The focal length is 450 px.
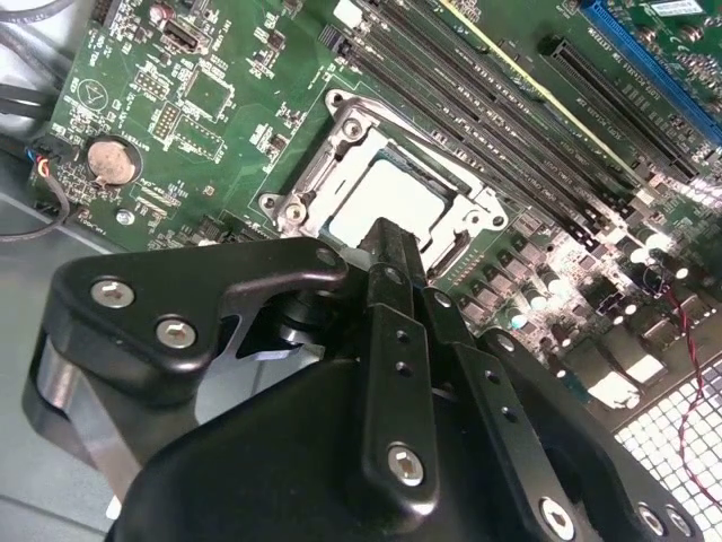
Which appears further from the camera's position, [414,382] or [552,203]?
[552,203]

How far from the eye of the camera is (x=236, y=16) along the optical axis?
17.6 centimetres

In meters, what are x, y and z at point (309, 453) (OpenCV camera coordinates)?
(-0.007, 0.027, 0.066)

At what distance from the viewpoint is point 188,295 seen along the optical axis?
0.078m

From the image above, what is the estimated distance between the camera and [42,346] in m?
0.072

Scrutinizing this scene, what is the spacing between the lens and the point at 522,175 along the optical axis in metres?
0.205

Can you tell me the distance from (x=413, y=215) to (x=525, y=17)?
0.300 ft

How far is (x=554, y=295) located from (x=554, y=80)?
10.9cm

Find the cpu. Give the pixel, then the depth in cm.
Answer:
[390, 198], 20.4 cm

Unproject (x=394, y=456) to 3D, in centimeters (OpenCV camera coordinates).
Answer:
(0.5, 2.7, 6.3)

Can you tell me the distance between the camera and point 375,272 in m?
0.122

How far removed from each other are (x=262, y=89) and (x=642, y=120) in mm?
160

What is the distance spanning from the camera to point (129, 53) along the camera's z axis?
0.181 meters

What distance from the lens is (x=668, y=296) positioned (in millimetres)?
217

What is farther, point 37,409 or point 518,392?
point 518,392

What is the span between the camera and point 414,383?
8.0cm

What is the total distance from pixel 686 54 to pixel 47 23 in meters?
0.250

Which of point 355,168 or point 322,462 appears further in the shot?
point 355,168
